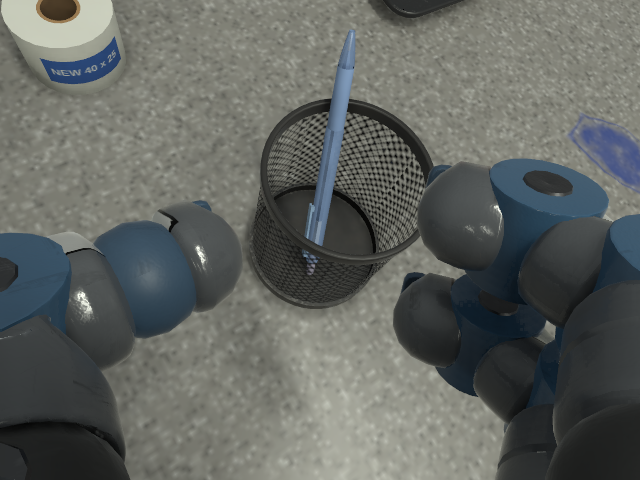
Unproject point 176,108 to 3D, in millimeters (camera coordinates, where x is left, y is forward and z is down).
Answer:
(97, 313, -89)

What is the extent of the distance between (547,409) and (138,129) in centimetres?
28.9

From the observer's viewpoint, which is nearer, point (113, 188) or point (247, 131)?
point (113, 188)

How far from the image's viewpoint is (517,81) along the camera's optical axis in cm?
38.4

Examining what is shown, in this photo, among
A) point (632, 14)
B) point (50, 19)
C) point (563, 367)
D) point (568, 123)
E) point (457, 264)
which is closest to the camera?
point (563, 367)

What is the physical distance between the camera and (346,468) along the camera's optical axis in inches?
10.06

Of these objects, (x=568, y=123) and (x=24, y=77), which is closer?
(x=24, y=77)

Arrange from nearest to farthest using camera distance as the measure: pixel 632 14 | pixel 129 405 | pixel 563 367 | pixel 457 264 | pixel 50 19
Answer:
1. pixel 563 367
2. pixel 457 264
3. pixel 129 405
4. pixel 50 19
5. pixel 632 14

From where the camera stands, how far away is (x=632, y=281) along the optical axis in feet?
0.216

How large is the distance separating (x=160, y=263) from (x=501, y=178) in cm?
6.6

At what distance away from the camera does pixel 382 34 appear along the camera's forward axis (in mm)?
373

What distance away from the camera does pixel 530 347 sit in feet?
0.309

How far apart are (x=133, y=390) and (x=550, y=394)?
8.78 inches

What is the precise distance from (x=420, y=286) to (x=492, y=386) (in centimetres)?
2.6

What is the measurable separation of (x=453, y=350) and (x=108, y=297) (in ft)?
0.235

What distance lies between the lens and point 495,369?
9.6 cm

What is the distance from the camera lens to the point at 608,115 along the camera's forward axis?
0.391 metres

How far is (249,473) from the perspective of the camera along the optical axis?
24.5 cm

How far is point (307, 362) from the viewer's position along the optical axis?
0.890 ft

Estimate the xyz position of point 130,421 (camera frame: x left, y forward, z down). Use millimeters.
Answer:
(99, 243, 95)

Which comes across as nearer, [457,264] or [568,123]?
[457,264]

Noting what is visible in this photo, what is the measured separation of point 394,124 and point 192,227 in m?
0.155

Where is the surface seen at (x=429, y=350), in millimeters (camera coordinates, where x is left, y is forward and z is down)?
(-25, 105, 25)
